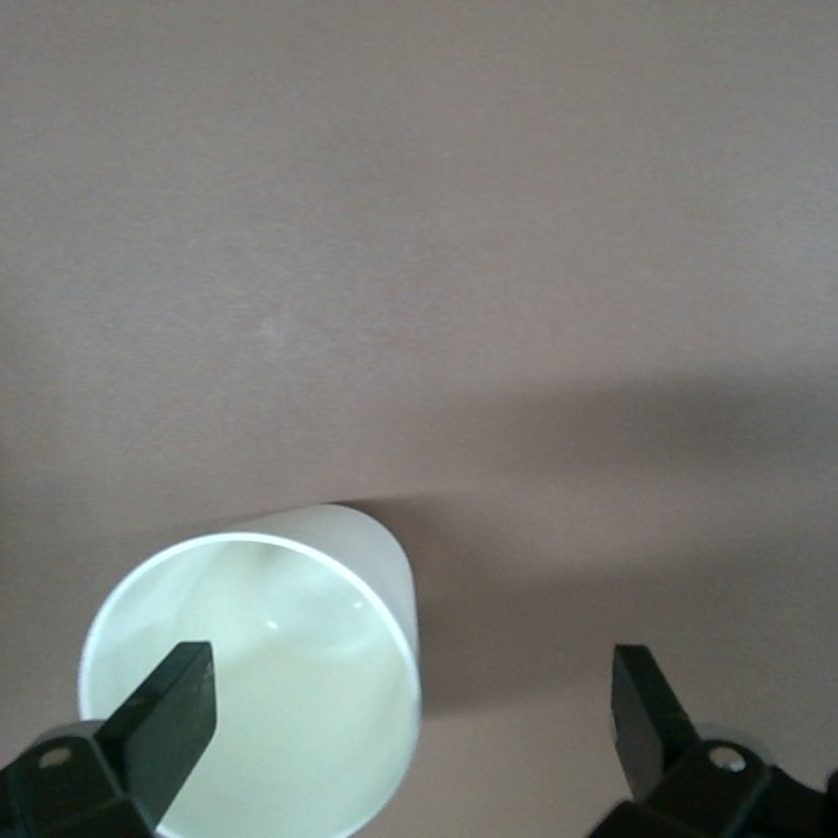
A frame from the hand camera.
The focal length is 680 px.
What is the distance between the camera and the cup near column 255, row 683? 20.2 centimeters
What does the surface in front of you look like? It is a plain, smooth, greyish-brown surface with some soft shadows across it.
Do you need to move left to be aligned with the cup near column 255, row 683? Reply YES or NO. YES
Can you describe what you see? A white cup with its open top facing the camera is on a plain greyish-brown surface, with two black gripper fingers at the bottom of the view.
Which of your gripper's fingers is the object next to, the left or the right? A white cup is next to the left finger, which overlaps its opening in the view.
